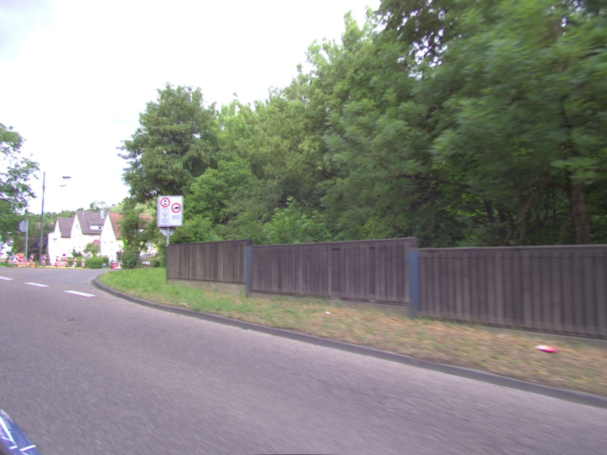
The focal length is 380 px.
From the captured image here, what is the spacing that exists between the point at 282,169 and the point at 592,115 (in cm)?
2165

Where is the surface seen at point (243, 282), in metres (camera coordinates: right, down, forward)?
(-1.33, 1.18, 8.37)

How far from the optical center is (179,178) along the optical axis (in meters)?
28.3

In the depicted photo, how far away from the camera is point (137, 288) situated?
1001 centimetres

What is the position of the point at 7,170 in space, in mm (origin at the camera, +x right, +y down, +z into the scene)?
(-26082, -4870, 32808)

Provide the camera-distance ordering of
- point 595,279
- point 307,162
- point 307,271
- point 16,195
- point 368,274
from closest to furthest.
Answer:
point 595,279
point 368,274
point 307,271
point 307,162
point 16,195

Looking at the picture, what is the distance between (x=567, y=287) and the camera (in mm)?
4283

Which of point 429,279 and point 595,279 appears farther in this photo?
point 429,279

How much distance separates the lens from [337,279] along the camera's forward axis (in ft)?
21.5

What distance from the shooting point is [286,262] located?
742cm

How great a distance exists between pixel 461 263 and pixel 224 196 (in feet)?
78.6

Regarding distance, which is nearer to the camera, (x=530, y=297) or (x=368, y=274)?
(x=530, y=297)

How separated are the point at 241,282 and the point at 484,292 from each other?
5.09 m

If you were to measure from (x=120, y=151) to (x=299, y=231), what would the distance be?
21320 mm

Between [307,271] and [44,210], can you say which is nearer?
[307,271]

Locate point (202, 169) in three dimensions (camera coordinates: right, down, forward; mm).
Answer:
(-8152, -4512, 30217)

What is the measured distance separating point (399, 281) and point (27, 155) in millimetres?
41321

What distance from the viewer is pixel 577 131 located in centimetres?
595

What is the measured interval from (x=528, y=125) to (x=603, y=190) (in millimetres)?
10418

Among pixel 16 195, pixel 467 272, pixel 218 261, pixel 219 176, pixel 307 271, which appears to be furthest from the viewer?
pixel 16 195

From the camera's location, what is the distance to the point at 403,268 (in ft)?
18.5

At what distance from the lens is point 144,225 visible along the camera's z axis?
4572 centimetres

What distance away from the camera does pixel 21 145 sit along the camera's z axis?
3368 cm
